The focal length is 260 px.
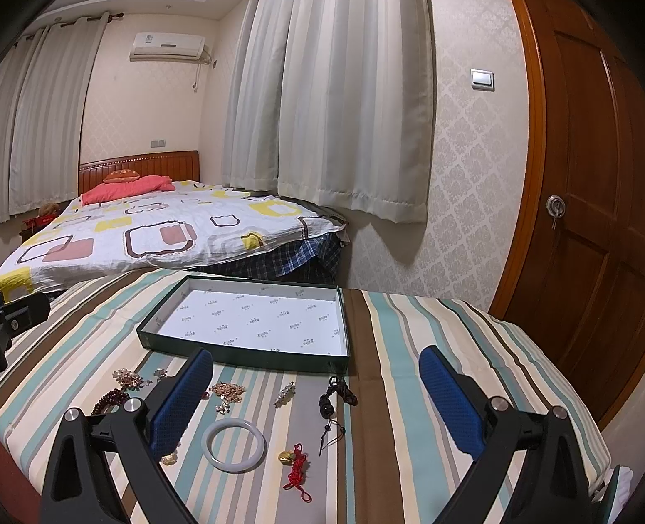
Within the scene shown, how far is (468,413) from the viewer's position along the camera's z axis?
0.199 feet

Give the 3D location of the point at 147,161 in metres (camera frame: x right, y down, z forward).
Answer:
(-1.802, -1.089, 2.062)

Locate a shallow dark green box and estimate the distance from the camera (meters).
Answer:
(239, 356), 0.326 meters

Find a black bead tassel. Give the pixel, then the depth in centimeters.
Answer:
(326, 406), 27.8 centimeters

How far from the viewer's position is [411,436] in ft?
0.794

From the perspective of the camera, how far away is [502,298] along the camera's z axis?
2.390 ft

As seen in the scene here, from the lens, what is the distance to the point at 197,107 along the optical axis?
2285 mm

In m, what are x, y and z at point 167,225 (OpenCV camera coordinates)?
(-0.576, -0.147, 0.822)

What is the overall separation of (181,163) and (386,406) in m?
2.911

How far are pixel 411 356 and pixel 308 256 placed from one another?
2.206 ft

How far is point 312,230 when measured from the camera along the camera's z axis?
1074 mm

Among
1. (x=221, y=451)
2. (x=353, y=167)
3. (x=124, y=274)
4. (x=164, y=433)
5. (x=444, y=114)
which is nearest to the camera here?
(x=164, y=433)

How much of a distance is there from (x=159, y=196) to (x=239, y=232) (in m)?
1.159

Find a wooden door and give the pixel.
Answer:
[592,203]

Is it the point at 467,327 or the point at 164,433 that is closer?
the point at 164,433

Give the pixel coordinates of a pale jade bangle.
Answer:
(233,445)

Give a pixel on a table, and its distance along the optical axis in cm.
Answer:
[398, 369], 35.7 cm

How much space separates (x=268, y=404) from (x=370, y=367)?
0.163 m

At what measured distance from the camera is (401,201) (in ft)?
2.853

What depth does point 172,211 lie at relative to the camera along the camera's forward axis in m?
1.041

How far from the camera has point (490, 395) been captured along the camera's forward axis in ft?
0.969

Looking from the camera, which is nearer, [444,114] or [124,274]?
[124,274]
